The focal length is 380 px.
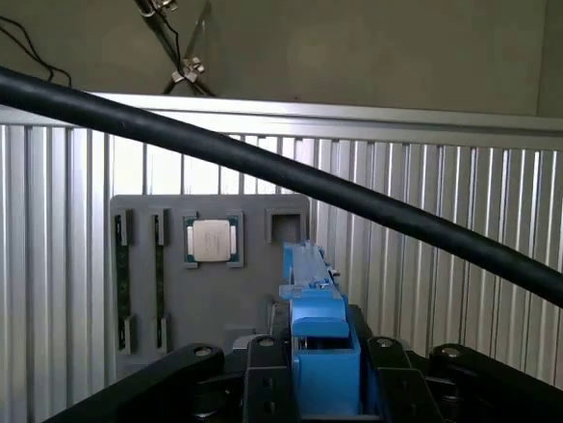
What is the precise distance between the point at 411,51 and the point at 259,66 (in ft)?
1.704

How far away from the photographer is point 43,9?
1171 millimetres

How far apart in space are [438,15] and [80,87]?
1199 millimetres

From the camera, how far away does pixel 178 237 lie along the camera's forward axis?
1.297 ft

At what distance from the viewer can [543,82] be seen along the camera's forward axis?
131.3 cm

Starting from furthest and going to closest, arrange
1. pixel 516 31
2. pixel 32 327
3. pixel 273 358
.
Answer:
pixel 516 31, pixel 32 327, pixel 273 358

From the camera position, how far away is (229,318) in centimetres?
40.4

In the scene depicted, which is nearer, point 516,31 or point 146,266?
point 146,266

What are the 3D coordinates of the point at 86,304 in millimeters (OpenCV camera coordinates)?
(-205, 97, 395)

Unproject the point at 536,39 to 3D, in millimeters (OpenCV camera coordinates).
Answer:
(898, -606, 1319)

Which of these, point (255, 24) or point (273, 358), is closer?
point (273, 358)

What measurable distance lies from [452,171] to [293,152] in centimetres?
18.4

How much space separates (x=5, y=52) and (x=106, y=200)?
111.1 centimetres

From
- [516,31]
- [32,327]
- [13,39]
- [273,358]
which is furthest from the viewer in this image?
[516,31]

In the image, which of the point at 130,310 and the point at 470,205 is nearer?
the point at 130,310

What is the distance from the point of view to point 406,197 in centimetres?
42.2

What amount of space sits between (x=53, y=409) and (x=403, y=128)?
19.26 inches

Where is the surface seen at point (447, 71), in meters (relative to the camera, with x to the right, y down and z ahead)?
(0.570, -0.478, 1.290)

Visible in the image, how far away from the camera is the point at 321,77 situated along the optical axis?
125.2 centimetres

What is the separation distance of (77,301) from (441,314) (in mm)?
401

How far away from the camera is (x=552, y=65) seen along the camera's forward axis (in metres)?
1.283

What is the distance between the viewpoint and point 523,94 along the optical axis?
130.8 centimetres

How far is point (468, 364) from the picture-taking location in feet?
0.314
